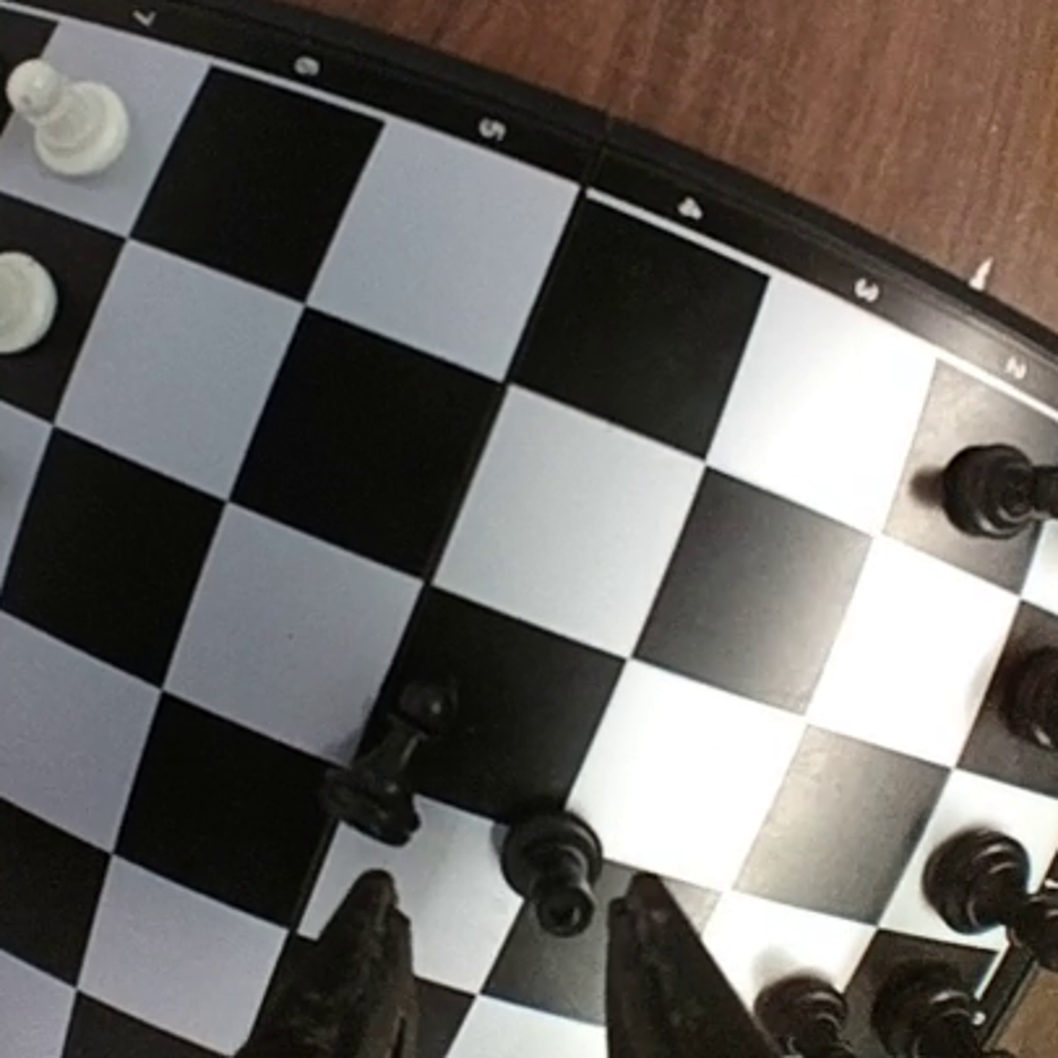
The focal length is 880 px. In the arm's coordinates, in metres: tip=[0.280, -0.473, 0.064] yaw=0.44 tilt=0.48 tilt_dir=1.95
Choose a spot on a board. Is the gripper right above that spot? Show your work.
Board: at (402, 251)
Spot straight below the gripper: (503, 818)
Gap right in the picture ≈ -0.015 m
Gap up in the picture ≈ 0.086 m
Picture right, in the arm's axes = (cos(yaw), sin(yaw)) = (cos(0.44), sin(0.44)) = (0.905, 0.426)
Picture up, in the arm's axes = (-sin(yaw), cos(yaw)) = (-0.426, 0.905)
Move = gap right × picture right + gap up × picture up = -0.015 × (0.905, 0.426) + 0.086 × (-0.426, 0.905) = (-0.050, 0.071) m
Goal = tip + move = (0.280, -0.473) + (-0.050, 0.071) = (0.230, -0.402) m
Length of the move = √((-0.050)² + 0.071²) = 0.087 m
Lined up (within 0.02 m)? 0.087 ≥ 0.02, so no
